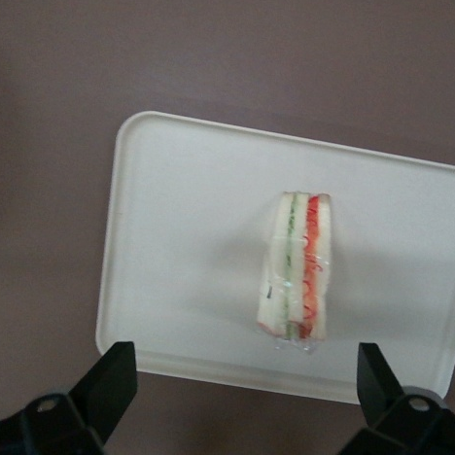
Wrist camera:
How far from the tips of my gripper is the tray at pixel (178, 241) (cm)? 23.8
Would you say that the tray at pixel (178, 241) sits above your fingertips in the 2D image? yes
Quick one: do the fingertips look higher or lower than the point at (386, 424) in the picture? higher
